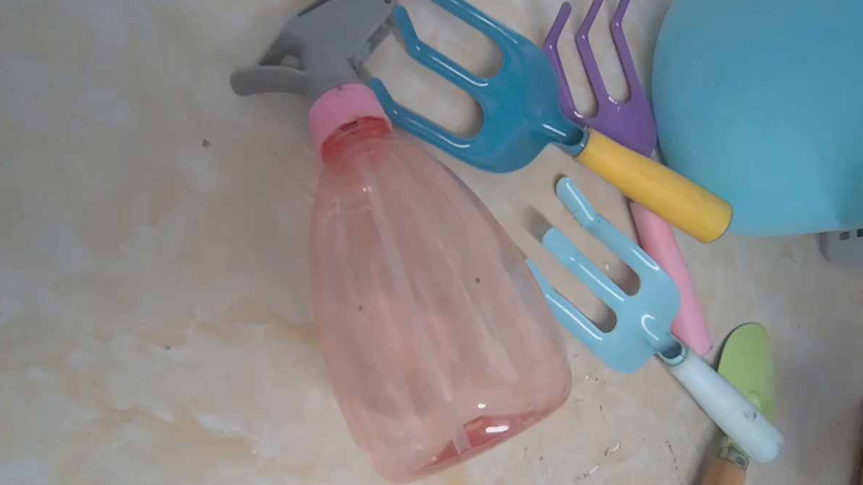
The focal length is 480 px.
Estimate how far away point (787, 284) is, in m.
0.386
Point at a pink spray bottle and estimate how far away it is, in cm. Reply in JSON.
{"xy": [441, 339], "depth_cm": 15.0}
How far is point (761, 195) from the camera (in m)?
0.267
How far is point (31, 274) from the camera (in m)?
0.161
